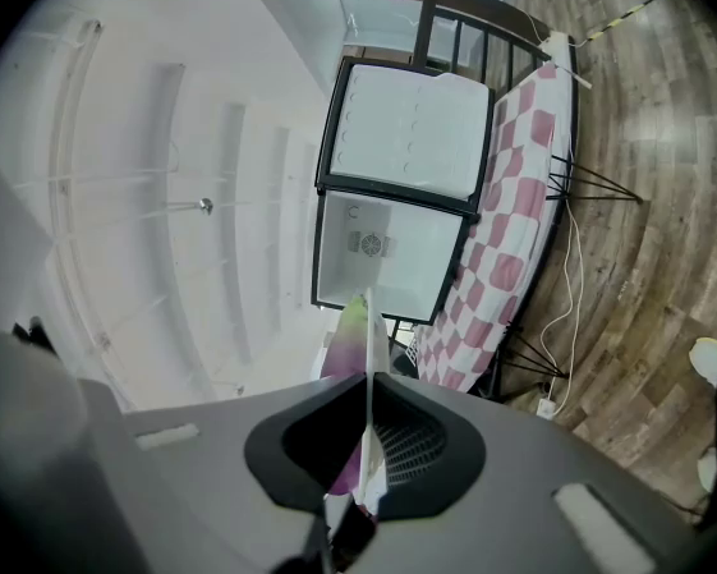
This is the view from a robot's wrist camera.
<question>Let me check the distance from the spot at pixel <194, 261> to the spot at pixel <403, 197>. Give it in mm. Reply in plain English.</question>
<answer>In the real scene, the spot at pixel <194, 261> and the spot at pixel <403, 197> are separated by 3361 mm, point to point.</answer>
<question>Estimate the distance from the camera to the spot at pixel <194, 261>. Give it in mm. Reply in plain English.</question>
<answer>The spot at pixel <194, 261> lies at roughly 2536 mm from the camera.</answer>
<question>is the spot at pixel <403, 197> nearer to camera compared to the spot at pixel <286, 255></question>
<answer>Yes</answer>
<question>Give me the range from the camera to the spot at pixel <412, 146>. Give it in mm. Reply in plain English.</question>
<answer>Along the camera's viewing axis, the spot at pixel <412, 146> is 441 mm out.</answer>
<question>Does the gap between the lens and the spot at pixel <446, 393> exceed 40 mm?</question>
<answer>Yes</answer>
<question>Which is farther away in this picture, the spot at pixel <408, 350> or the spot at pixel <251, 202>? Reply in plain English.</question>
<answer>Comparing how far the spot at pixel <408, 350> and the spot at pixel <251, 202> are from the camera, the farther is the spot at pixel <251, 202>.</answer>
<question>Give the 3D distance separating the spot at pixel <446, 393> and the spot at pixel <412, 146>. Give it in mm. Reply in plain English.</question>
<answer>The 3D distance between the spot at pixel <446, 393> and the spot at pixel <412, 146> comes to 572 mm.</answer>
